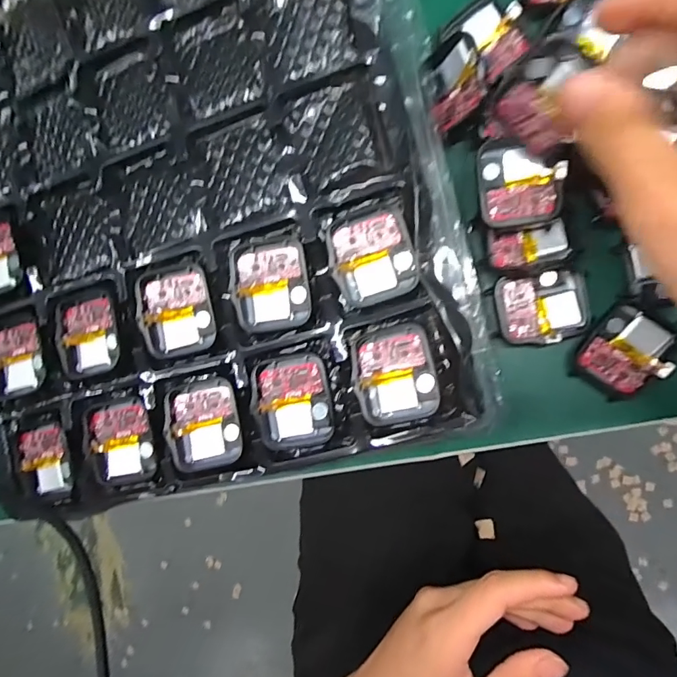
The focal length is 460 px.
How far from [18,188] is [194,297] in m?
0.119

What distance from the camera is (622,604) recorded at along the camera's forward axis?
354 mm

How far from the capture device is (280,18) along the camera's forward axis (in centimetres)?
21.9

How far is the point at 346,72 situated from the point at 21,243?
7.34 inches

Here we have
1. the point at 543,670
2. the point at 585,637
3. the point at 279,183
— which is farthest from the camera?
the point at 585,637

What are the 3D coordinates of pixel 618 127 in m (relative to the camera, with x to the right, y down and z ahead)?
(0.097, -0.073, 0.162)

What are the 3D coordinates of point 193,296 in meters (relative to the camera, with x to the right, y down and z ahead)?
(-0.069, -0.020, 0.223)

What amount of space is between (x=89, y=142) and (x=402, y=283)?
0.577ft

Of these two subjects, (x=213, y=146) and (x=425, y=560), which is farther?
(x=425, y=560)

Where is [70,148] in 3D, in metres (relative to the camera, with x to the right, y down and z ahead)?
(-0.140, -0.100, 0.244)

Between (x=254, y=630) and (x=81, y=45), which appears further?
(x=254, y=630)

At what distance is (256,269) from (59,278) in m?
0.110

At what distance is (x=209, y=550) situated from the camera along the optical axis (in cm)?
99.7

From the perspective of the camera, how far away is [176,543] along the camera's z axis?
1.008 m

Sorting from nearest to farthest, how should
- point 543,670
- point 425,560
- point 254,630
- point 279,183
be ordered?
point 279,183 → point 543,670 → point 425,560 → point 254,630

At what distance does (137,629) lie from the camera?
3.347 ft

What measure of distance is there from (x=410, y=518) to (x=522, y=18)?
35.8cm

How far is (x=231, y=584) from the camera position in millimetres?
992

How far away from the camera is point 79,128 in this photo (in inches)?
9.50

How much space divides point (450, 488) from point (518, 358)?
189 mm

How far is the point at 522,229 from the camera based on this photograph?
227 millimetres

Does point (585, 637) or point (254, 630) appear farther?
point (254, 630)

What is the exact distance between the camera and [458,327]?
19.9 centimetres
